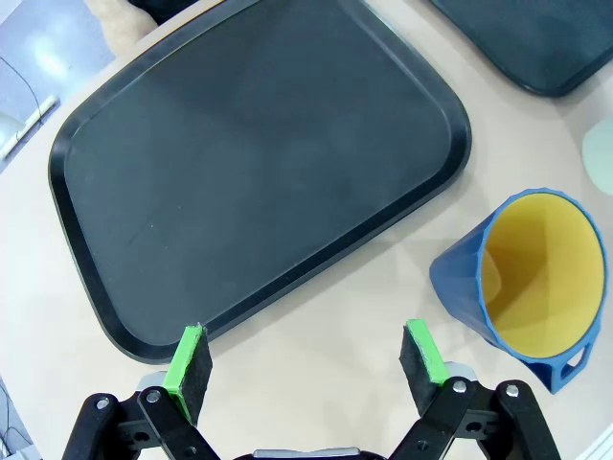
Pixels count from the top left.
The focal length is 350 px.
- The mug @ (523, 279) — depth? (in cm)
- 19.9 centimetres
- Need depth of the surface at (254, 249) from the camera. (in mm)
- 255 millimetres
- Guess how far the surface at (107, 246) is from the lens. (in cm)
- 26.9 centimetres
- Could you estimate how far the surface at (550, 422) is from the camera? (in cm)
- 21.4 centimetres
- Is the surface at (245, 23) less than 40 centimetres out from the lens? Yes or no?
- yes
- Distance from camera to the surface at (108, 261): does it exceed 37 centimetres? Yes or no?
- no
